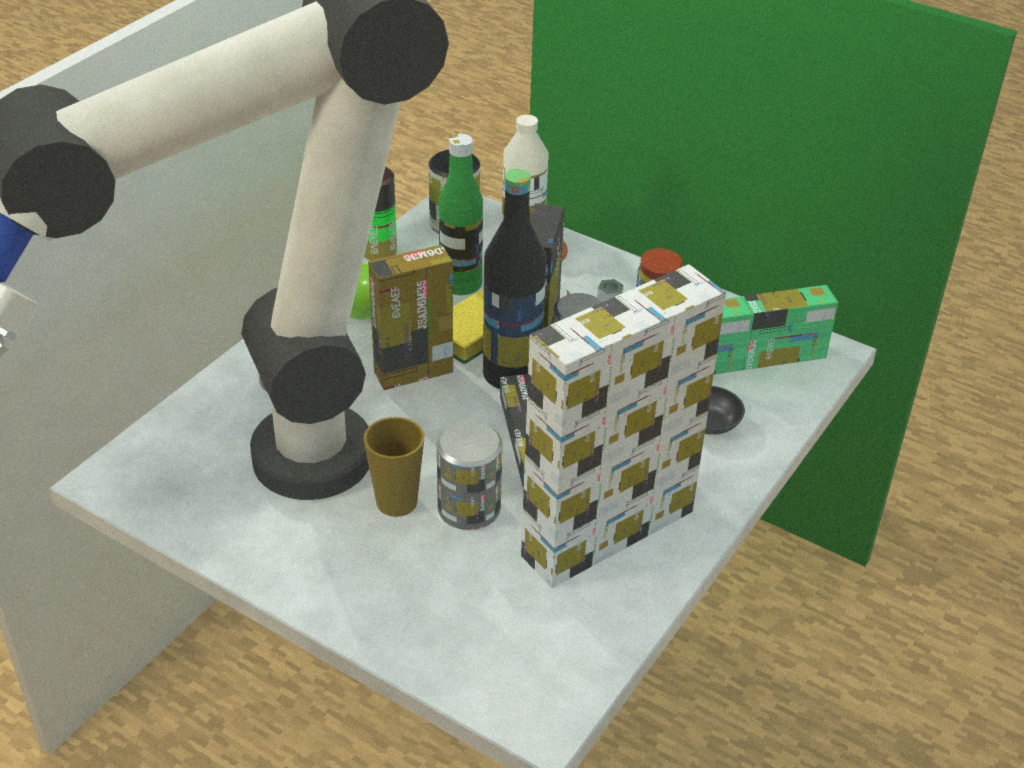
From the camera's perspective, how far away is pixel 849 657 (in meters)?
2.352

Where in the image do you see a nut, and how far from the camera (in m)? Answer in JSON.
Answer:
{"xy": [609, 289], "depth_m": 1.988}

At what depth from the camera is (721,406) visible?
180.2 cm

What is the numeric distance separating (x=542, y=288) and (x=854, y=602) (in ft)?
3.332

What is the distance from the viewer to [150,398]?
2.051 metres

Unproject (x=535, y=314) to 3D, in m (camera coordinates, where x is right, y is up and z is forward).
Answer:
(0.029, 0.086, 1.758)

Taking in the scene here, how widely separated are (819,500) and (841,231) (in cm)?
54.7

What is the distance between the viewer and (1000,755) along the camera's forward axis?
7.266 feet

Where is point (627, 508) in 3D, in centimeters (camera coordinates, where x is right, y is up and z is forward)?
(12.8, -13.8, 157.8)

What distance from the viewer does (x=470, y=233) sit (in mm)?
1911

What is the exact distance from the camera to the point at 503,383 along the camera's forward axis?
70.17 inches

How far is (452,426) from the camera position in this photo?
1612 millimetres

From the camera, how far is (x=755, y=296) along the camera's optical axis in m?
1.833

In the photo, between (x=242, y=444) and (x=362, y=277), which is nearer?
(x=242, y=444)

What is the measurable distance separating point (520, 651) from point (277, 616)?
0.266m

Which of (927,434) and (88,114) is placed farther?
(927,434)

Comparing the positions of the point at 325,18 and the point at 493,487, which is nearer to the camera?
the point at 325,18

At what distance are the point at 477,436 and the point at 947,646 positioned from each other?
1.153 m

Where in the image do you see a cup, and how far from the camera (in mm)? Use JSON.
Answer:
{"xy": [393, 470], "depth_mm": 1594}
